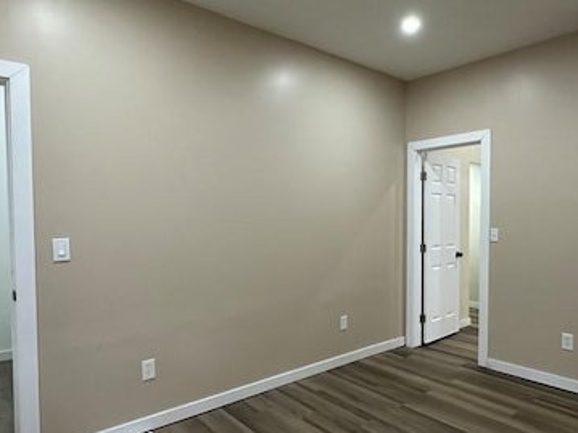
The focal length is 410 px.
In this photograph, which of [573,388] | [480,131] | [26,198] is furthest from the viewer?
[480,131]

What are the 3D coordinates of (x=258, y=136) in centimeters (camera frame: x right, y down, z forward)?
(-22, -63, 331)

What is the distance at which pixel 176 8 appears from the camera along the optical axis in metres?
2.94

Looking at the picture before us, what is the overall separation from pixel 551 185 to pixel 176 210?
2.99 metres

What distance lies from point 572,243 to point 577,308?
1.70ft

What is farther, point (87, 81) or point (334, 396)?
point (334, 396)

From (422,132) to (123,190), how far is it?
9.79 ft

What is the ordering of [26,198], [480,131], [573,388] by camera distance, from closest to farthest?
[26,198] < [573,388] < [480,131]

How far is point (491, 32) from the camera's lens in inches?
125

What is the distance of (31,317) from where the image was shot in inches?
93.7

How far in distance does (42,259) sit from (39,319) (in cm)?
33

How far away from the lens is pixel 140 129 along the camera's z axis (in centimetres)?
275

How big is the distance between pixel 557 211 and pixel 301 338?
2.42 m

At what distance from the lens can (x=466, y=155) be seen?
523 cm

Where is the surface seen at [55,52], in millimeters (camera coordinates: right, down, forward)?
(-1295, -917, 2496)

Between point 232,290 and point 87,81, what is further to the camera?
point 232,290

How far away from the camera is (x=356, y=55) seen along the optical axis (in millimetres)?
3784

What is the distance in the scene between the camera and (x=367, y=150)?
4080mm

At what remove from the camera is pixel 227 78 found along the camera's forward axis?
3149 mm

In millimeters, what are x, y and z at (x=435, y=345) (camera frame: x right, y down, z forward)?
(1654, 1447, 4361)

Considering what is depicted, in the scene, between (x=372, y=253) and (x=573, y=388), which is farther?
(x=372, y=253)

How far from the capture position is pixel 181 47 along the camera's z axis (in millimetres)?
2949

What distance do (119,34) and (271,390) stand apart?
2.77m
